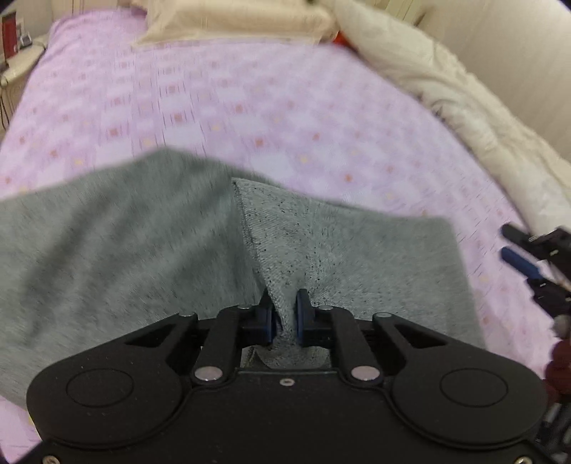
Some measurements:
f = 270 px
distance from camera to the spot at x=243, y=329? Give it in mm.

92 mm, roughly.

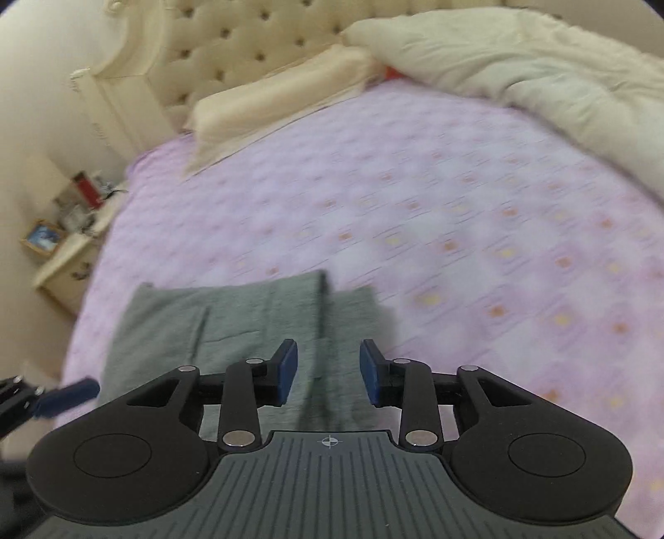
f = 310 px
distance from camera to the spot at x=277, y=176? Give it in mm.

488 mm, roughly.

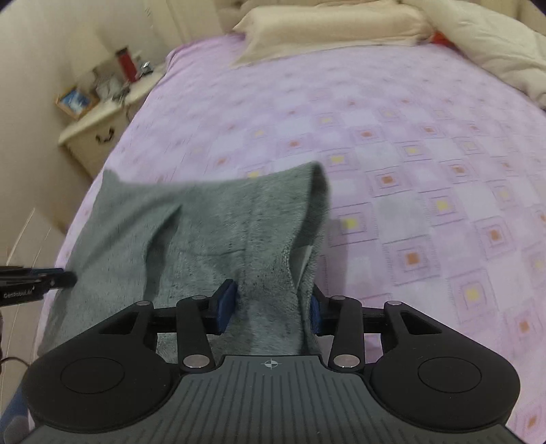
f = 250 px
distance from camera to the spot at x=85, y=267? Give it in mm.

197 mm, roughly.

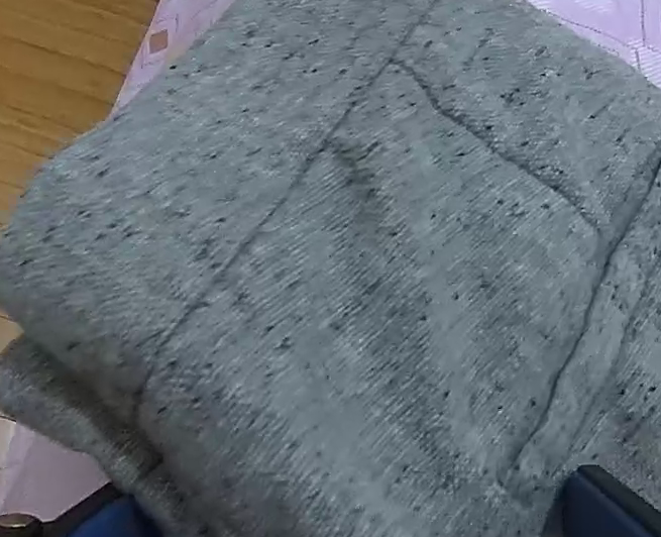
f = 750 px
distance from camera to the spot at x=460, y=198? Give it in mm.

158 mm, roughly.

